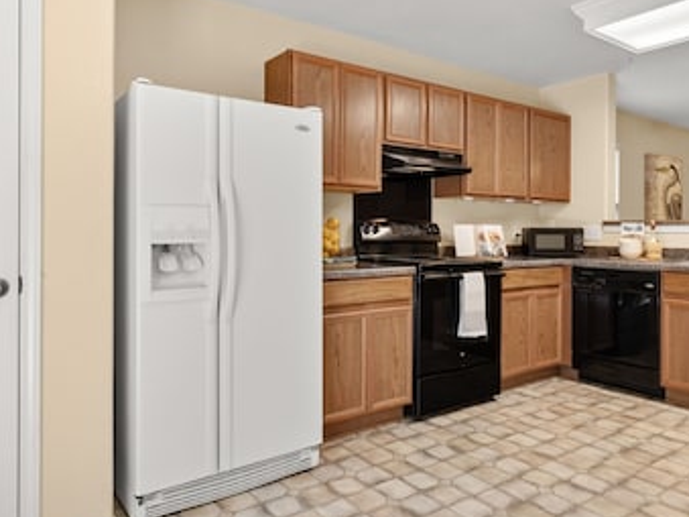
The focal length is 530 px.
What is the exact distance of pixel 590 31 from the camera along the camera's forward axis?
10.8ft

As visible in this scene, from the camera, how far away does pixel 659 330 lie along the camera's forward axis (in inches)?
142

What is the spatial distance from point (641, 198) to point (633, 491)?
15.9ft

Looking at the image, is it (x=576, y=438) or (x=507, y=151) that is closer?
(x=576, y=438)

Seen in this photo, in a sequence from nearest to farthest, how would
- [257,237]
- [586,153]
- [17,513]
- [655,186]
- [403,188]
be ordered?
[17,513] → [257,237] → [403,188] → [586,153] → [655,186]

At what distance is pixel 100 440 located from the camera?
202 cm

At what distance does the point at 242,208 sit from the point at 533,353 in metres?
2.64

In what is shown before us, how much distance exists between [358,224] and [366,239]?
15 cm

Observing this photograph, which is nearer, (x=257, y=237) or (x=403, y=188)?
(x=257, y=237)

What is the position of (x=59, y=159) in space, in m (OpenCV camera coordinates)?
(-1.02, -0.36, 1.89)

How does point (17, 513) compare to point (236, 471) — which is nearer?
point (17, 513)

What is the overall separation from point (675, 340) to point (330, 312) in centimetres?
234

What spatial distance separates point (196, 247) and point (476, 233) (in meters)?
2.64

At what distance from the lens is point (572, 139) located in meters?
4.81

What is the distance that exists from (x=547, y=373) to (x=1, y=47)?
4.02m

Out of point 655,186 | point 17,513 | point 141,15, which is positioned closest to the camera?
point 17,513

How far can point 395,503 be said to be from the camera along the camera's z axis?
2.28 metres

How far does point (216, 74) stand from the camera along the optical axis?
3161 mm

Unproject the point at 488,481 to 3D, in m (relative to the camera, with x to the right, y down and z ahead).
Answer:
(0.65, 1.00, 2.47)

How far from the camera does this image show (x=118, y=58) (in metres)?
2.84

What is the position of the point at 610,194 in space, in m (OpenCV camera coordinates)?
(2.35, -0.58, 4.67)

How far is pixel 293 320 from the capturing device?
2.52 metres

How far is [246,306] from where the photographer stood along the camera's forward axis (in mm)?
2367
